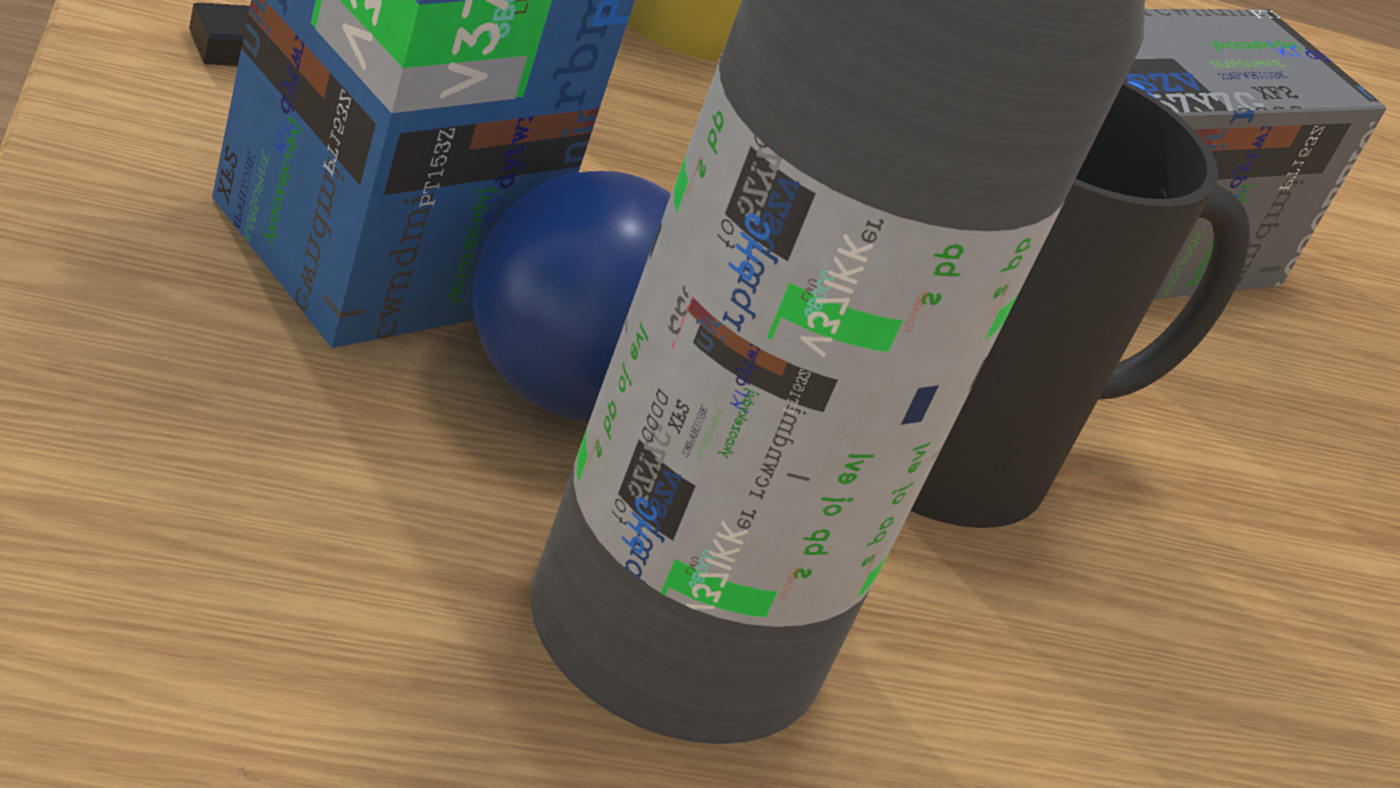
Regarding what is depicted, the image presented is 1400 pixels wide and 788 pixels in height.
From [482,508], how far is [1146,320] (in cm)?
27.5

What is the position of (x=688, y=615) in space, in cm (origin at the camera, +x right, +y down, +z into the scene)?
(-0.3, 4.9, 45.4)

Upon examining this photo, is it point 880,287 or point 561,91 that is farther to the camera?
point 561,91

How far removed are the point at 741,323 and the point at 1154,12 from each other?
0.340 meters

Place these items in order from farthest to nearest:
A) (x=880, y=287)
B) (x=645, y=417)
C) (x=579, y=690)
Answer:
1. (x=579, y=690)
2. (x=645, y=417)
3. (x=880, y=287)

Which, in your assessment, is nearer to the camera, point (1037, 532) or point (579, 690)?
point (579, 690)

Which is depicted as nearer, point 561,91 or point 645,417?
point 645,417

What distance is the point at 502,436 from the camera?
21.35 inches

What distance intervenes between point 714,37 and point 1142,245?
0.256 metres

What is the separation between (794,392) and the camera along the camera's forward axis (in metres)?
0.416

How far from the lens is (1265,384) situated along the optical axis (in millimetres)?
685

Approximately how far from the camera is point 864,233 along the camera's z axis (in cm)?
39.2

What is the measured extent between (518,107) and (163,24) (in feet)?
0.572

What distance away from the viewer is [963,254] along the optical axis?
0.397m

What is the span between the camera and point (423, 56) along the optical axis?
49.8cm

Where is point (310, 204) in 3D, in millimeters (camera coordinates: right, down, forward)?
(-103, -50, 542)

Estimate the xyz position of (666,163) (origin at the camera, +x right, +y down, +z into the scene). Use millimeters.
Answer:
(-11, -76, 676)

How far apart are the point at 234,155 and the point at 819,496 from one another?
223mm

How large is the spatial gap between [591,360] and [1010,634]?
0.439ft

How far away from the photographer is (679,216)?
1.389ft

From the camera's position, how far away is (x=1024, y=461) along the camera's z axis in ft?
1.844

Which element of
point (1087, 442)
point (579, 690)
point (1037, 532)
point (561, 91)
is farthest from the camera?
point (1087, 442)

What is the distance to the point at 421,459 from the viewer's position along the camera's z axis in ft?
1.724
